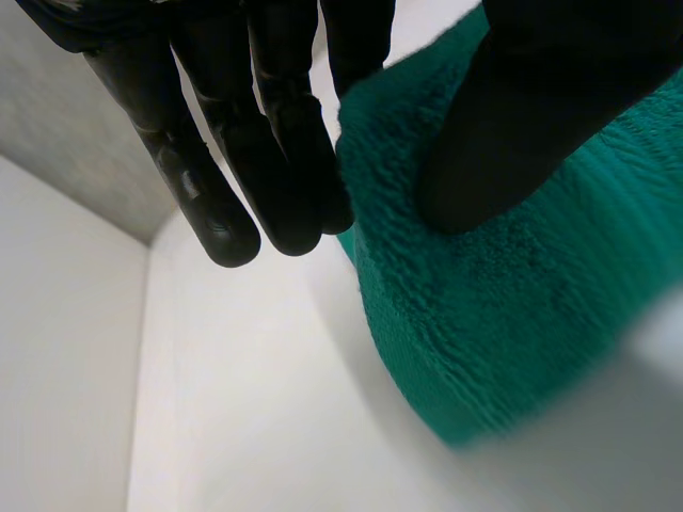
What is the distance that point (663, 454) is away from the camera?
133mm

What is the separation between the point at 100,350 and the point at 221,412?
8.69 inches

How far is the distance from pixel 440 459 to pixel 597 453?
0.061 m

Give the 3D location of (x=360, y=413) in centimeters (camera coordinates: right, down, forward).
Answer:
(0.9, 8.1, 21.9)

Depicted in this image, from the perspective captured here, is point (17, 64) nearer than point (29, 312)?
No

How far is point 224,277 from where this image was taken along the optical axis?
0.431 metres

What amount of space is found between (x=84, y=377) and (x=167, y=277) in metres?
0.179

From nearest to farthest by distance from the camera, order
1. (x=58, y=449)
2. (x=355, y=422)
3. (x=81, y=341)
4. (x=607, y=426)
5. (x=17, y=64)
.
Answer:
(x=607, y=426)
(x=355, y=422)
(x=58, y=449)
(x=81, y=341)
(x=17, y=64)

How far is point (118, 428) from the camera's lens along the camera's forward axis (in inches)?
15.09

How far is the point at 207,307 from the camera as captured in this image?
417mm

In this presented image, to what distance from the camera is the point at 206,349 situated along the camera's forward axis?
370 millimetres

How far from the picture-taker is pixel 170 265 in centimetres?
58.0

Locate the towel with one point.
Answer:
[502,321]

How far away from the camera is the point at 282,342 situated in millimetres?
298

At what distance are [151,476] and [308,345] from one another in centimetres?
18.0

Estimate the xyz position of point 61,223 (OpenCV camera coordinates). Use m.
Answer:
(-0.391, -0.050, 0.577)

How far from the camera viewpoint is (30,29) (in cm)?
54.8

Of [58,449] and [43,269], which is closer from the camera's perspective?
[58,449]
